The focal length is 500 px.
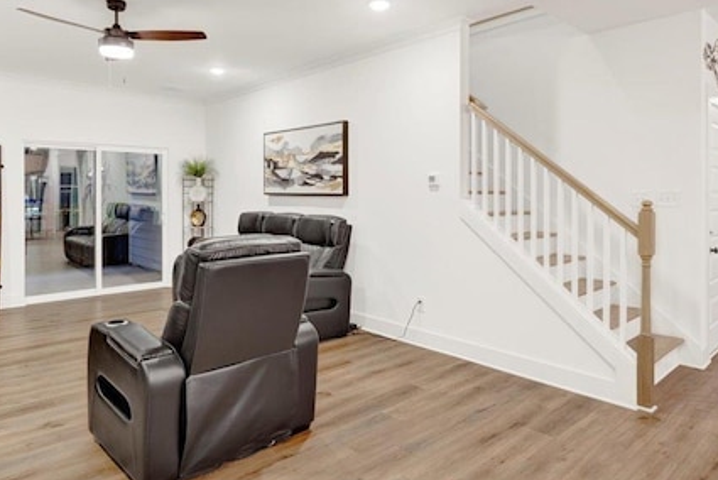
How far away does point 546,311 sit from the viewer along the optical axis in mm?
3693

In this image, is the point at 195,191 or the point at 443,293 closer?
the point at 443,293

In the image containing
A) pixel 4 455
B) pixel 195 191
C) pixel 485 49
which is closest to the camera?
pixel 4 455

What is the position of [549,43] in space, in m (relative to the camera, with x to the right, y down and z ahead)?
(1.83, -1.90, 4.66)

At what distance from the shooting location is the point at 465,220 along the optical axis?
414 centimetres

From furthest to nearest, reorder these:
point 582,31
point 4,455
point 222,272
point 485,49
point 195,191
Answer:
point 195,191, point 485,49, point 582,31, point 4,455, point 222,272

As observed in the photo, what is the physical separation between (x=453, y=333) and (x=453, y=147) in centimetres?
157

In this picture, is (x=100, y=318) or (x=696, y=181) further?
(x=100, y=318)

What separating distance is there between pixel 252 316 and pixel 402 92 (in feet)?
9.54

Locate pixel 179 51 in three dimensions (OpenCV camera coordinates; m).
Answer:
(-1.81, -1.92, 4.92)

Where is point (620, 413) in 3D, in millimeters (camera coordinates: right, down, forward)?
(1624, 1059, 3215)

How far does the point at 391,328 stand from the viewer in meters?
4.88

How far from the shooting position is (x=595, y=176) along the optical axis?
441 centimetres

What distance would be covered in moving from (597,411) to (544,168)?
168cm

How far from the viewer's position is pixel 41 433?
2.93m

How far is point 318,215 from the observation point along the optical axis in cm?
549

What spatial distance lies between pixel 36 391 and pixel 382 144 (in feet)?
11.2

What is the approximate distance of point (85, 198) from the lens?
21.7ft

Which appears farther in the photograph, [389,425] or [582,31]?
[582,31]

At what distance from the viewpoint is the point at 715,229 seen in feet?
13.5

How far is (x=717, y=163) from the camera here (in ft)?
13.4

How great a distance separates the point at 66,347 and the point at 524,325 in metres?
3.87

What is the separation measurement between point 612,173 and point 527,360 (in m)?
1.81
